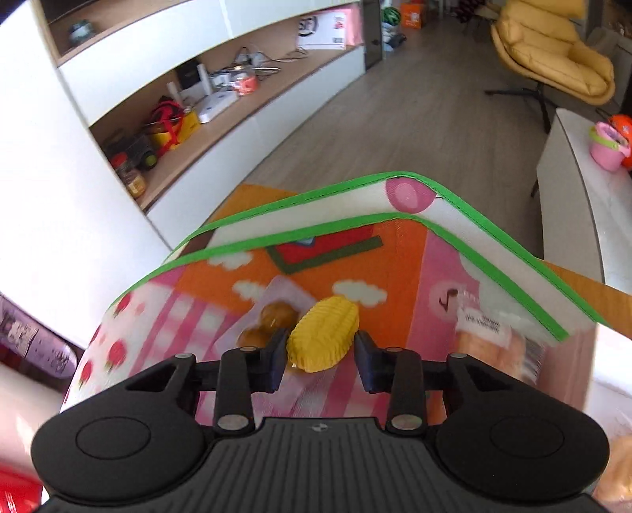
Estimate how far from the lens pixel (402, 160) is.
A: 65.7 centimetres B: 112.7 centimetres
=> B: 112.7 centimetres
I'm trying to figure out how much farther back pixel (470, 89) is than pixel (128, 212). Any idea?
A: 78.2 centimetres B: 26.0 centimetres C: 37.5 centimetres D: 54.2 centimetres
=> A: 78.2 centimetres
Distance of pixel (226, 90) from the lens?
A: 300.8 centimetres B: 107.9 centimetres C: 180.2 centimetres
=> B: 107.9 centimetres
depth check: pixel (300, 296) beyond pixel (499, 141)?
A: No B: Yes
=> A: No
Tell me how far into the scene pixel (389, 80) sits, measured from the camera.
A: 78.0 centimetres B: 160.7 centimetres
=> B: 160.7 centimetres
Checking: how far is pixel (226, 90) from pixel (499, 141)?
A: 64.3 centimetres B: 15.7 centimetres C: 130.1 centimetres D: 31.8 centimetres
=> C: 130.1 centimetres
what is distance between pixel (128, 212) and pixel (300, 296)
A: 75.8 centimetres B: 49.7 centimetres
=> A: 75.8 centimetres
